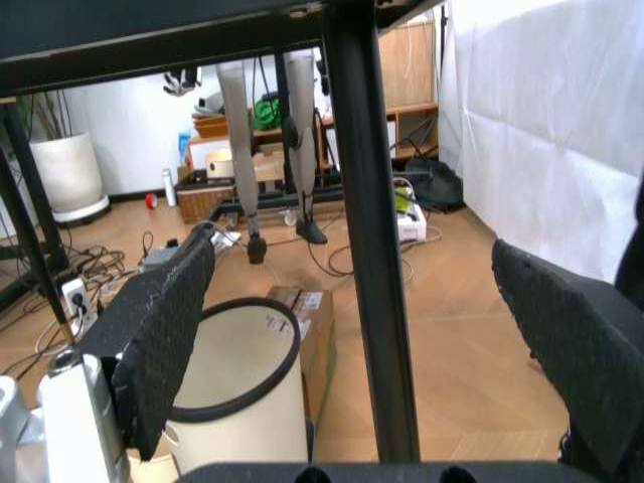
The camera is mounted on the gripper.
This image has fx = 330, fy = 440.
What's the depth of the point at (444, 286) in this frame? Answer: Roughly 134.0 cm.
What's the depth of the point at (476, 414) in this frame? Answer: Roughly 87.1 cm.
What's the depth of the point at (610, 85) in this frame? Answer: Roughly 82.6 cm.
What's the depth of the point at (407, 162) in this frame? Answer: Roughly 228.3 cm.
What's the depth of the point at (470, 103) in this frame? Answer: Roughly 162.0 cm.
What's the depth of the point at (370, 345) in this frame? Answer: Roughly 33.2 cm.
Tell me the distance from the viewpoint to the point at (375, 386). Answer: Roughly 34.3 cm.
Quick check: how far is the point at (610, 85) from the point at (370, 345)? Answer: Best guess: 93.2 cm.
